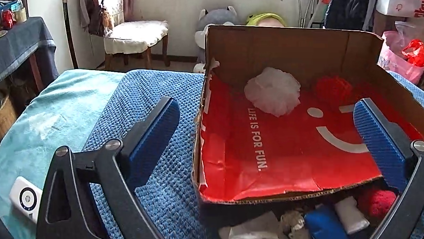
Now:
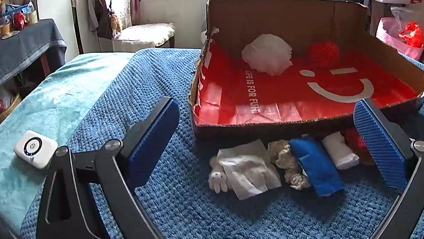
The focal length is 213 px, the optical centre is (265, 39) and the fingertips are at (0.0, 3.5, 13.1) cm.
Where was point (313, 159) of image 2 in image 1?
[327, 234]
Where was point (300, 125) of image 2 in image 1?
[315, 197]
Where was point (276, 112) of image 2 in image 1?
[284, 169]
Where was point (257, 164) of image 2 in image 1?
out of view
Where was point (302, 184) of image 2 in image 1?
out of view
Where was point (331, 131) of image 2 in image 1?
[344, 196]
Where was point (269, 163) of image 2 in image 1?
[282, 234]
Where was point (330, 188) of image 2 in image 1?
out of view
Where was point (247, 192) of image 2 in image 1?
out of view
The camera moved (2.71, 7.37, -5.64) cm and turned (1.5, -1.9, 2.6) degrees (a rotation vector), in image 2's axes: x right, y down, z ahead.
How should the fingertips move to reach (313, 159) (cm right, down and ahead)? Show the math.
In image 1: (327, 234)
Lens distortion: too large to triangulate
Estimated depth: about 18.8 cm
Right of the camera: about 4.9 cm
Down from the camera: about 12.3 cm
Offset = (right, down, depth) - fingertips = (4.9, 12.3, 18.8) - (0.0, 3.5, 13.1) = (4.9, 8.8, 5.7) cm
Between the fingers? no
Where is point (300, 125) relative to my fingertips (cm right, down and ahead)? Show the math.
In image 1: (315, 197)
Lens distortion: too large to triangulate
Estimated depth: about 22.9 cm
Right of the camera: about 4.0 cm
Down from the camera: about 9.9 cm
Offset = (right, down, depth) - fingertips = (4.0, 9.9, 22.9) - (0.0, 3.5, 13.1) = (4.0, 6.4, 9.8) cm
Between the fingers? no
